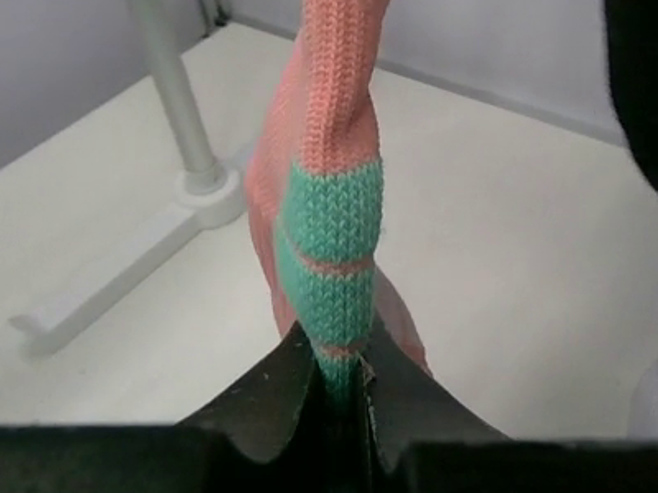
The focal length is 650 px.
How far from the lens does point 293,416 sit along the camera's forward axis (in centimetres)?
8.3

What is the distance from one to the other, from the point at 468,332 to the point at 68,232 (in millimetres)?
340

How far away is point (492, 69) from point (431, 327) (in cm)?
29.4

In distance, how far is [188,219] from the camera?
511mm

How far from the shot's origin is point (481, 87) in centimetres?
62.2

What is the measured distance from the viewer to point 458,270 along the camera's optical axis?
457mm

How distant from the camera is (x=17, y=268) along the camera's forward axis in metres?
0.526

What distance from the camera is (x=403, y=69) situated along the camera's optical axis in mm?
672

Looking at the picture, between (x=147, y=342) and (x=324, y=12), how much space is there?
41.1 cm

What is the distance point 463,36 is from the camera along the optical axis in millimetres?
597

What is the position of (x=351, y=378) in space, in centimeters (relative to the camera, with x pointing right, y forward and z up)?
(0.4, 10.2, -2.1)

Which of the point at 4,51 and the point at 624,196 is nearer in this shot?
the point at 624,196

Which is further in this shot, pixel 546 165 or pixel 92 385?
pixel 546 165

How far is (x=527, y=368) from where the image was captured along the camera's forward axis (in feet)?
1.296

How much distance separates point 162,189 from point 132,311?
13.2 cm

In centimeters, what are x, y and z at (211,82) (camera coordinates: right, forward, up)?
(-12.3, 67.8, 17.3)

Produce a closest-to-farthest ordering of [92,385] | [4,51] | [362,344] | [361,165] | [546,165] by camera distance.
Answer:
1. [361,165]
2. [362,344]
3. [92,385]
4. [546,165]
5. [4,51]

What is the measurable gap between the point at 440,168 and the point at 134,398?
0.293 metres

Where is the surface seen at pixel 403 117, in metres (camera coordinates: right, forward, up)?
(0.070, 0.589, 0.119)

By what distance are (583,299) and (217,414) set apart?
0.386 m

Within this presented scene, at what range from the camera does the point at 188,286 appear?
0.486 m

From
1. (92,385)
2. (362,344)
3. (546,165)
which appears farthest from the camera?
(546,165)

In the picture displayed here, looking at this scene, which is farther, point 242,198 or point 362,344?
point 242,198
